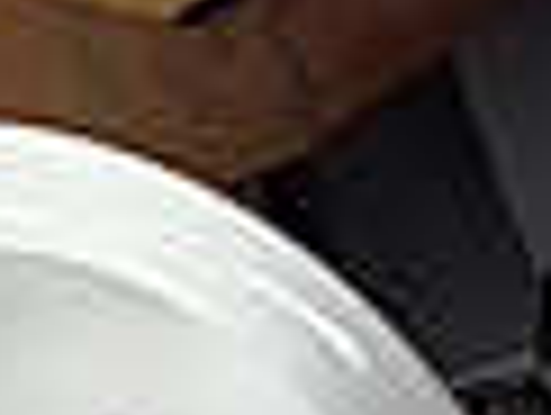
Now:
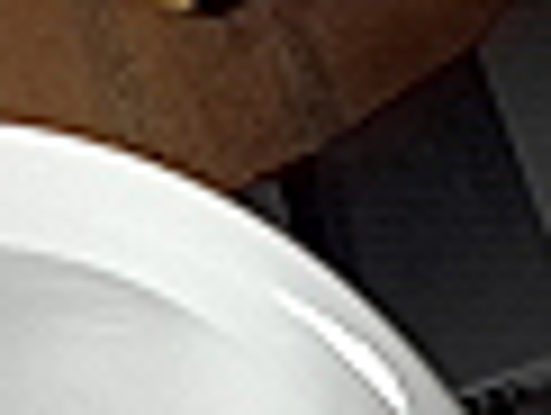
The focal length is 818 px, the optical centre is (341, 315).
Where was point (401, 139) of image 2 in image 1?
[379, 142]
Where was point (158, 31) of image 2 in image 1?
[141, 40]
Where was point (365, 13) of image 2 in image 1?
[346, 18]
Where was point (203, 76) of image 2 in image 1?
[187, 83]
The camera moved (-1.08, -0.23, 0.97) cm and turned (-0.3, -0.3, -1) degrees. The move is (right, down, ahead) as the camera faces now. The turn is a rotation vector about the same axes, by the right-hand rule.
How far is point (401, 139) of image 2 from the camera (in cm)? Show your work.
Match in image 1: (379, 142)
Lens distortion: small
Corrected for the turn = (379, 142) rotated by (0.3, 0.3, 1) degrees = (386, 138)
Shift in x = 386 - 401 = -15 px
Pixels from centre = 386 - 341 = 45 px
Depth = (focal length × move right - pixels from centre × move ahead) / shift = (818 × (-1.08) - 45 × 0.97) / (-15) = (-883.44 - 43.65) / (-15) = -927.09 / (-15) = 61.8 cm
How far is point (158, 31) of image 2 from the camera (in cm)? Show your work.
Match in image 1: (141, 40)
Lens distortion: small
Corrected for the turn = (141, 40) rotated by (0.3, 0.3, 1) degrees = (150, 32)
Shift in x = 150 - 158 = -8 px, too small to triangulate
Depth by eye ≈ 106.0 cm
